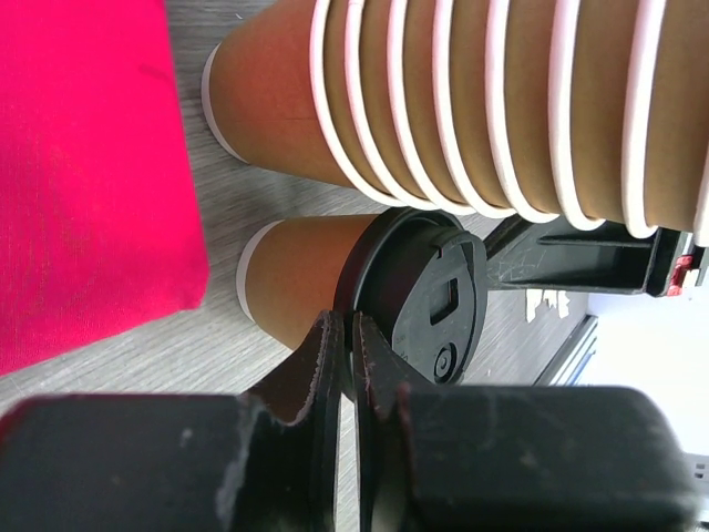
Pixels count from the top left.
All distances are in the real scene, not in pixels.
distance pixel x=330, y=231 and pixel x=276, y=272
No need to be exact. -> 0.03 metres.
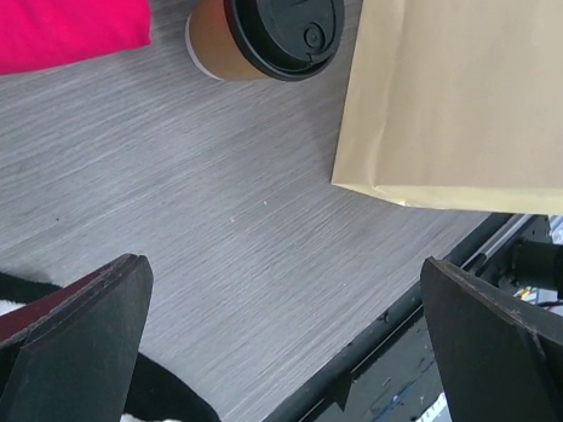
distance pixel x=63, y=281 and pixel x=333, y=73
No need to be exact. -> 0.29 metres.
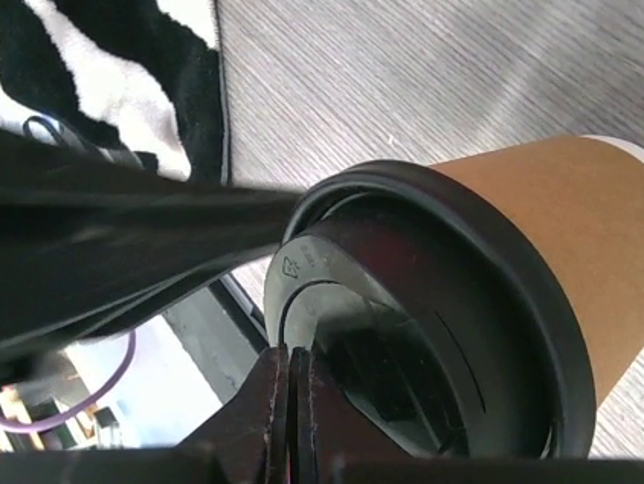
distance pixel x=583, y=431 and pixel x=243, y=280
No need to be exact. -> 0.30 metres.
